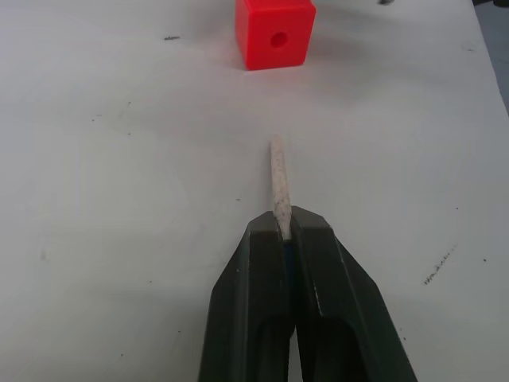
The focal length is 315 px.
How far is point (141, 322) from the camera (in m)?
0.086
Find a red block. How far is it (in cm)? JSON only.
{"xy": [274, 33], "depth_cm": 13.2}
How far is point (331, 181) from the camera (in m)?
0.114
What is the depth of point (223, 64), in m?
0.145
